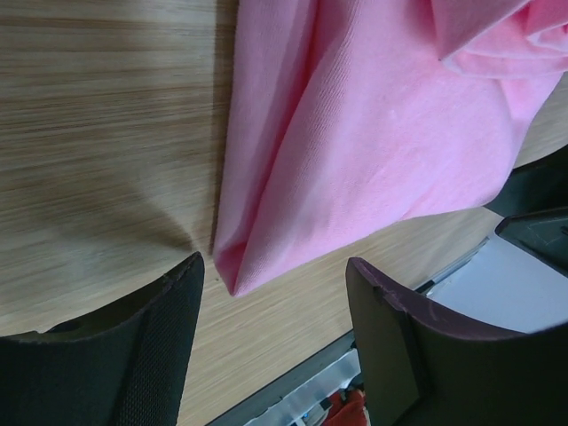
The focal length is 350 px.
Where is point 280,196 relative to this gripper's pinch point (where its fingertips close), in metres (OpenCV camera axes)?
(0.002, -0.025, -0.024)

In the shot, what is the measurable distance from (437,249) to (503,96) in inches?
14.54

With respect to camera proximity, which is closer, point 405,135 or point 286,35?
point 286,35

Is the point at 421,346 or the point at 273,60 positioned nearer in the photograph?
the point at 421,346

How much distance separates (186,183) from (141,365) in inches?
2.45

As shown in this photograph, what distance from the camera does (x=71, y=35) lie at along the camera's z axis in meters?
0.07

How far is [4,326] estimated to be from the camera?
0.383 ft

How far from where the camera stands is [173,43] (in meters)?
0.09

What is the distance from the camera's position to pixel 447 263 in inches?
25.31

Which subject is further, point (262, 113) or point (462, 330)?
point (262, 113)

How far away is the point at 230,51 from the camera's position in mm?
98

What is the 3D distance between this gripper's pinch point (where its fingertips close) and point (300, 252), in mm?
12

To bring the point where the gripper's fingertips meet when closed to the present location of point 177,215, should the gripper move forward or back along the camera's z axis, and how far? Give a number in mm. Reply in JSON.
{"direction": "back", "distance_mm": 19}

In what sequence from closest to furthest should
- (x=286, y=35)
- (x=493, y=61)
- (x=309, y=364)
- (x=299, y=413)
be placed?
(x=286, y=35), (x=493, y=61), (x=309, y=364), (x=299, y=413)

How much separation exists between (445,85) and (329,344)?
1.409 feet

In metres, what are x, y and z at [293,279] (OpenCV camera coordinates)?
(0.006, 0.045, 0.243)

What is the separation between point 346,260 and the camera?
0.932ft

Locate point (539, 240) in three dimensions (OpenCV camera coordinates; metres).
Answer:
(0.166, 0.017, 0.224)

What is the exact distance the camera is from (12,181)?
86 millimetres

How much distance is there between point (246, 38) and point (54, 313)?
0.384 ft

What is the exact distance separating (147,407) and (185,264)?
0.167 feet

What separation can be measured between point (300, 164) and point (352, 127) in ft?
0.07

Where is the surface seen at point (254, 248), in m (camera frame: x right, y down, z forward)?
(-0.012, 0.014, 0.140)

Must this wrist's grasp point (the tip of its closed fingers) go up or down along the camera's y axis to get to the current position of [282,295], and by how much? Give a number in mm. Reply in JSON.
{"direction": "down", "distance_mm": 39}

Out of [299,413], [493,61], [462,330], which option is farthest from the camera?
[299,413]

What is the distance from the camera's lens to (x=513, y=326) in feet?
2.46

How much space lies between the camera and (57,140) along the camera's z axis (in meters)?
0.09
